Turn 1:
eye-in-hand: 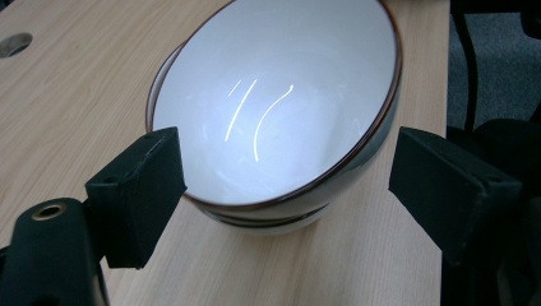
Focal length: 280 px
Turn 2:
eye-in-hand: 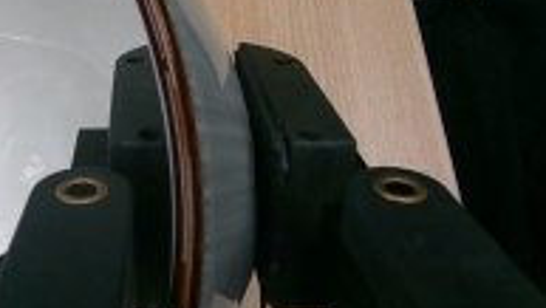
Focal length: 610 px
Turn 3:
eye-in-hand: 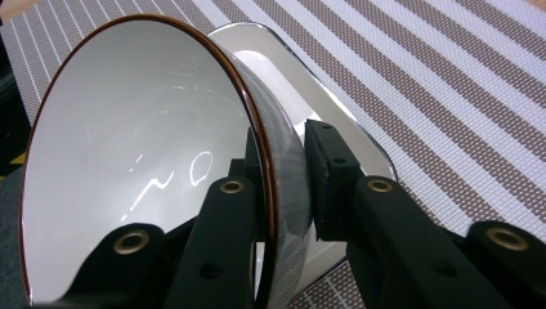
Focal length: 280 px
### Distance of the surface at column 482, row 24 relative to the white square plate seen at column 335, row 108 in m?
Between the white square plate seen at column 335, row 108 and the surface at column 482, row 24, the distance is 0.101 meters.

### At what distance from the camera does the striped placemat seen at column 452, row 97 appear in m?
Measured from the camera, the striped placemat seen at column 452, row 97 is 0.152 meters away.

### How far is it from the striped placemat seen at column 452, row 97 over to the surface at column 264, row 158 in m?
The striped placemat seen at column 452, row 97 and the surface at column 264, row 158 are 0.131 meters apart.

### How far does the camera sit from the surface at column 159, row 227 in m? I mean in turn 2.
The range from the camera to the surface at column 159, row 227 is 0.083 meters.

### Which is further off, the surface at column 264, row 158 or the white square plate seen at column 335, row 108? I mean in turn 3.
Of the surface at column 264, row 158 and the white square plate seen at column 335, row 108, the more remote from the camera is the white square plate seen at column 335, row 108.

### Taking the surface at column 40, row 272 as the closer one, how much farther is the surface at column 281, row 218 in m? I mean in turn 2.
The surface at column 281, row 218 is farther from the camera than the surface at column 40, row 272 by 0.025 meters.

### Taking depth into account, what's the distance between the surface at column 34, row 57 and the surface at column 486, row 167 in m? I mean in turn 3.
The real-world distance between the surface at column 34, row 57 and the surface at column 486, row 167 is approximately 0.334 meters.

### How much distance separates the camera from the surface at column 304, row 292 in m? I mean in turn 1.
The surface at column 304, row 292 lies at roughly 0.180 meters from the camera.

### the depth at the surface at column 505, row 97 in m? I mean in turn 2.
The surface at column 505, row 97 appears at a camera distance of 0.307 meters.

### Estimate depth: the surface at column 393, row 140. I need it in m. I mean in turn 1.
The z-distance from the camera to the surface at column 393, row 140 is 0.226 meters.

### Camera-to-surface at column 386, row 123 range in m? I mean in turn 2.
The surface at column 386, row 123 is at a depth of 0.206 meters.

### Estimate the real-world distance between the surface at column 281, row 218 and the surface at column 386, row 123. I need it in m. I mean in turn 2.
In the real scene, the surface at column 281, row 218 and the surface at column 386, row 123 are separated by 0.126 meters, point to point.

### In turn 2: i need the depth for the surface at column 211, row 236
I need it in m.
Looking through the camera, the surface at column 211, row 236 is about 0.080 meters away.

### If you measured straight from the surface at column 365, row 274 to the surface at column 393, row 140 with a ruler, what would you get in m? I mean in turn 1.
distance from the surface at column 365, row 274 to the surface at column 393, row 140 is roughly 0.108 meters

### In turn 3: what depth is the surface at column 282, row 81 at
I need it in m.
The z-distance from the camera to the surface at column 282, row 81 is 0.174 meters.

